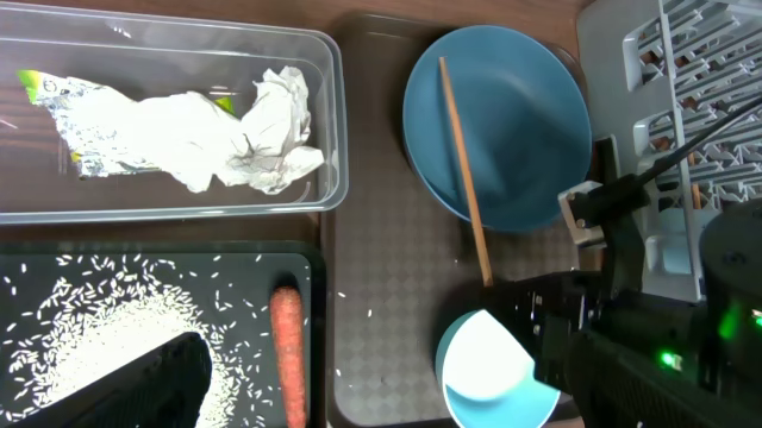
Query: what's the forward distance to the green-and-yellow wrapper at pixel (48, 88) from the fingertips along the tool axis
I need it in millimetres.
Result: 220 mm.
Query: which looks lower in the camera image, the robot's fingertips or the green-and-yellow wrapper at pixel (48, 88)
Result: The robot's fingertips.
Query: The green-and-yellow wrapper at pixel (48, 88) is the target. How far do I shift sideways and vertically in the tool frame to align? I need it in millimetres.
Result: Left: 244 mm; up: 32 mm.
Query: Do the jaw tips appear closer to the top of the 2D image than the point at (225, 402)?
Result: Yes.
